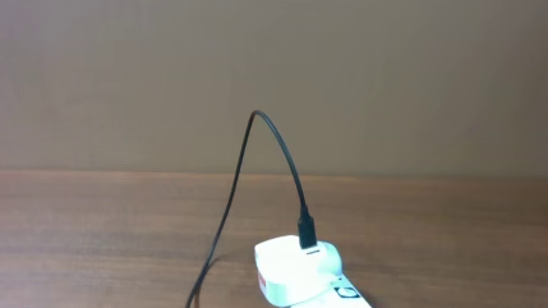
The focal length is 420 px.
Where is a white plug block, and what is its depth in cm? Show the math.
Location: (298, 271)
Edges: (259, 279), (338, 253)
Size in pixels = √((338 - 259)² + (279 - 253)²) = 83 px
Real size ≈ 6.9 cm
Depth = focal length × real size / size in pixels = 420 × 6.9 / 83 = 34.9 cm
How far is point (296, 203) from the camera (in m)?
0.57
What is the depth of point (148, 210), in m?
0.56
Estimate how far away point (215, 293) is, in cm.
39.9
